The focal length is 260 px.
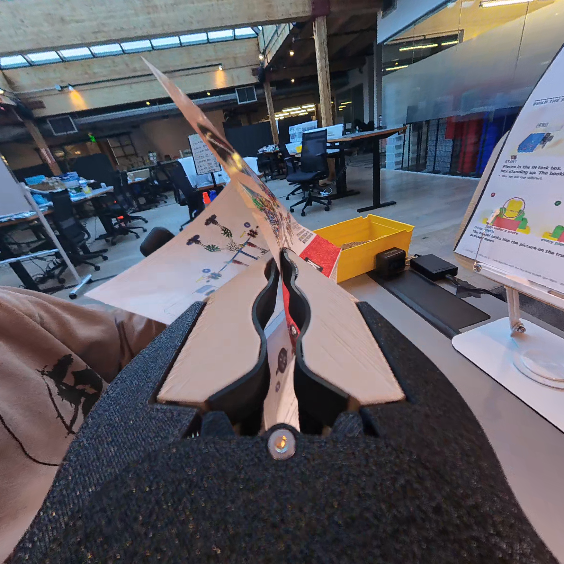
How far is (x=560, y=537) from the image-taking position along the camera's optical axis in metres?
0.26

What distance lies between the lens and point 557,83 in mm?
342

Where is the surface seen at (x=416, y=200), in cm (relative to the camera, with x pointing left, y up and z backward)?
(-189.4, 115.6, -356.7)

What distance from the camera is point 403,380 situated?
6.9 cm

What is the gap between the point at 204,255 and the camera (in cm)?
19.1

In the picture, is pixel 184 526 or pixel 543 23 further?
pixel 543 23

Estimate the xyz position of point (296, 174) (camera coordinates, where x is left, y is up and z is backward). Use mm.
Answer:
(-238, 1721, -4057)

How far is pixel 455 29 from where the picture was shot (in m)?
3.70

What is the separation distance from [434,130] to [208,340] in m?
6.00

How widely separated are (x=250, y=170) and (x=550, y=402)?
509 mm

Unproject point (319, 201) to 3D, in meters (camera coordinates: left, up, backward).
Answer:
(-0.590, 1.249, -3.935)

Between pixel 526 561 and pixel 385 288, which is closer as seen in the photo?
pixel 526 561

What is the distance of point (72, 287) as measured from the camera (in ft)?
9.99

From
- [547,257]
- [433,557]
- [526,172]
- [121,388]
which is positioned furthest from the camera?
[526,172]

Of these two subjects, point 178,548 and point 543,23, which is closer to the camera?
point 178,548

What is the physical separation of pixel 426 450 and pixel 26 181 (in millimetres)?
7180

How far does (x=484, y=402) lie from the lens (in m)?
0.39

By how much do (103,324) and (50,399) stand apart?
0.14m

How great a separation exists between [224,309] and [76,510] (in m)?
0.06

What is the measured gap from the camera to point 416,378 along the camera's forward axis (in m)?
0.07

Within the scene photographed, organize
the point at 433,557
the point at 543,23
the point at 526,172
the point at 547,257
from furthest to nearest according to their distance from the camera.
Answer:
the point at 543,23 → the point at 526,172 → the point at 547,257 → the point at 433,557

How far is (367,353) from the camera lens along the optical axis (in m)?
0.08

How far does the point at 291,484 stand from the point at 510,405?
19.16 inches
